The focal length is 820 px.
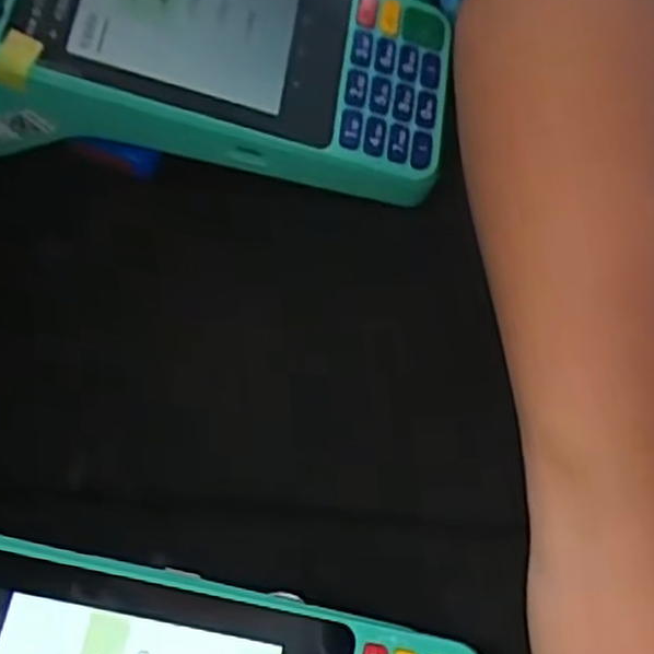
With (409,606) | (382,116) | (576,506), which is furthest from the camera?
(382,116)

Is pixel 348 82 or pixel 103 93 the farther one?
pixel 348 82

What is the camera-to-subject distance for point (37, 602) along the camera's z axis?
19.0 cm

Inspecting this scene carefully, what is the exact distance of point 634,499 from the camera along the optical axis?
213 mm

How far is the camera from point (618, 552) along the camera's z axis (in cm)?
21.3

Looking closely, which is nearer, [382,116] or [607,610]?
[607,610]

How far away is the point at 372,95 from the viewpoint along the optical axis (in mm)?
273

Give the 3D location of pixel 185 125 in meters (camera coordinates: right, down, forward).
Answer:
(-0.044, -0.062, 0.252)

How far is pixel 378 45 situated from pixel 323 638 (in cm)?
19.0

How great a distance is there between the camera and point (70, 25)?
246 mm

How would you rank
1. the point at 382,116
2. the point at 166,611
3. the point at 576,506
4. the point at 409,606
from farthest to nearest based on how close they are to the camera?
1. the point at 382,116
2. the point at 409,606
3. the point at 576,506
4. the point at 166,611

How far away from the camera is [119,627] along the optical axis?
0.638 feet

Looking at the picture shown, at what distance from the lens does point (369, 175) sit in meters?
0.269

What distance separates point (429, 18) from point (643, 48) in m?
0.079

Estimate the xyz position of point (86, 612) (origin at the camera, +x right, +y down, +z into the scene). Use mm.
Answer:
(-56, 67, 193)

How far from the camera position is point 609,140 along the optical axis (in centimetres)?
24.9

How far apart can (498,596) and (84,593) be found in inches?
4.69

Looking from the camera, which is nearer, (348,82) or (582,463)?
(582,463)

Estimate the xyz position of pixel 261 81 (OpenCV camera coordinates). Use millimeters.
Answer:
(-21, -78, 260)

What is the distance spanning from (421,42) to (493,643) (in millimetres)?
199

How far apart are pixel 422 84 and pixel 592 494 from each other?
0.147 metres

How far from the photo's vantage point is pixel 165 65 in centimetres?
25.1
